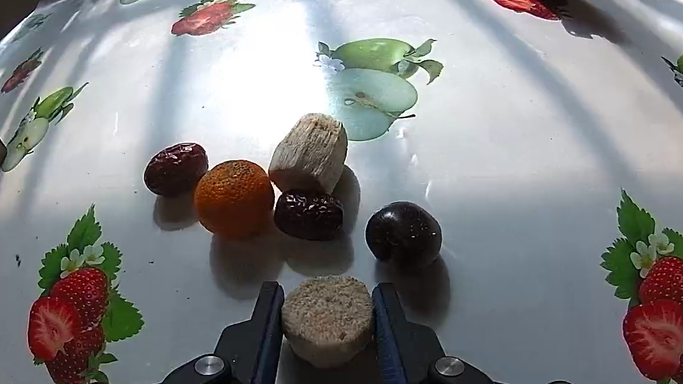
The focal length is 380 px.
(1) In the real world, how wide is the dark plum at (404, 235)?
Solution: 2.7 centimetres.
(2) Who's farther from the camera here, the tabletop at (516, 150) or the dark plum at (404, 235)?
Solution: The tabletop.
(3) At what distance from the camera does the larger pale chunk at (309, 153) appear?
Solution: 14.5 centimetres.
